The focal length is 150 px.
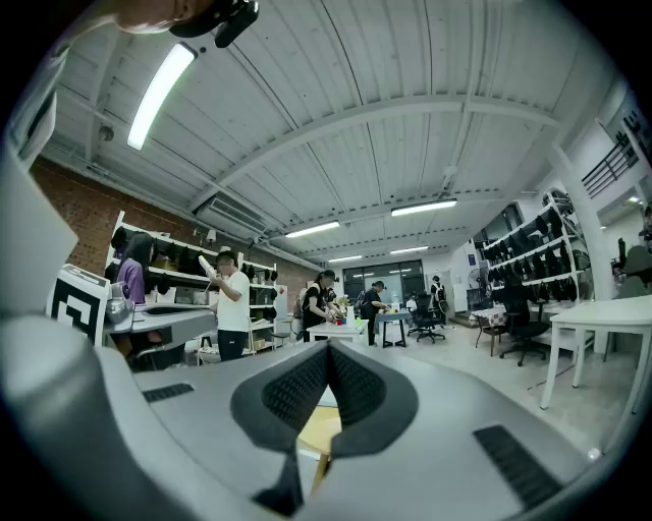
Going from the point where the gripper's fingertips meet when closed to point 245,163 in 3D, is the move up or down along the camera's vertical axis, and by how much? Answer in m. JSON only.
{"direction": "up", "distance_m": 1.364}

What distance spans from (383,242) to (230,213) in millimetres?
4179

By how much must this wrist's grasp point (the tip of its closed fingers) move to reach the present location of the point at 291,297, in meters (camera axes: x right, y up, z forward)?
(-1.206, -1.020, 4.734)

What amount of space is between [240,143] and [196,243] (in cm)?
231.4

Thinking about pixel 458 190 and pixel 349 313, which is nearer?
pixel 349 313

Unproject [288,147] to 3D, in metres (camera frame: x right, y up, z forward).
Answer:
(-0.455, 1.323, 1.451)

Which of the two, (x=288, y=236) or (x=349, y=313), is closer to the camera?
(x=349, y=313)

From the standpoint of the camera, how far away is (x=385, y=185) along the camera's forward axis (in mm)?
2404

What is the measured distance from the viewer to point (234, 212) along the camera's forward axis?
101.99 inches

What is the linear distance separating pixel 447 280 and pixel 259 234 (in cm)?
621.5

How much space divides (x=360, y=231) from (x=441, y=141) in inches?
113.35

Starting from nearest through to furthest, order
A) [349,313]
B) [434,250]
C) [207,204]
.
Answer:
[349,313] < [207,204] < [434,250]

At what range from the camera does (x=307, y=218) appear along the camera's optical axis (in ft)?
11.08

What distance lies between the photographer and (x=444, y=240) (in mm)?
4593

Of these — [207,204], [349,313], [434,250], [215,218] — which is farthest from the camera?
[434,250]

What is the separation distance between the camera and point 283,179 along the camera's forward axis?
2.19 m

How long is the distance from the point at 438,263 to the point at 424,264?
21.82 inches

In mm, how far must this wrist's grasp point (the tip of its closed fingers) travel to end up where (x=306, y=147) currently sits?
2197

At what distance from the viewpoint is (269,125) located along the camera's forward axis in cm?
131.4

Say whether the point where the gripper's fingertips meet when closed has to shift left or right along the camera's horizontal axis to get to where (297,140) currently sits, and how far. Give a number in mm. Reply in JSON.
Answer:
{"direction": "left", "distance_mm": 334}

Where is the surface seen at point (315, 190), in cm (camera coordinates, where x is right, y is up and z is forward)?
(-24.3, 128.0, 250.3)

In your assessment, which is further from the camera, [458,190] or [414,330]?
[414,330]

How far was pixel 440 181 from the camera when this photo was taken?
2.18 m

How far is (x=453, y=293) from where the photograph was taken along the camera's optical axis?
4645mm

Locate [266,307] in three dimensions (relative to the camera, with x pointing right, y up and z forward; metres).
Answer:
(-1.425, -0.981, 3.274)

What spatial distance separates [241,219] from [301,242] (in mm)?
2118

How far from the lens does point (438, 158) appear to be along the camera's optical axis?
171.0cm
